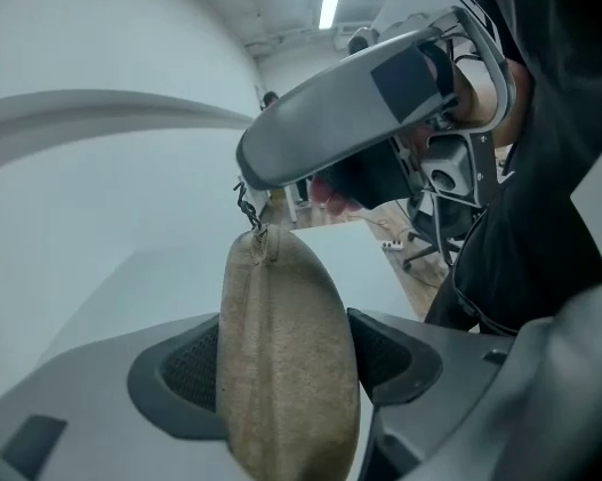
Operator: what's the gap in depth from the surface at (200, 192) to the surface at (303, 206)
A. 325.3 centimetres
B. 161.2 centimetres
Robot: B
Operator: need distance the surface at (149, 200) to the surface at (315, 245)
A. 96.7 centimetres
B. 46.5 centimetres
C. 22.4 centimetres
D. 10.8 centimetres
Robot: A
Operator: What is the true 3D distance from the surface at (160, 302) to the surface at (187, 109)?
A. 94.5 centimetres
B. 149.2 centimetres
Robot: B
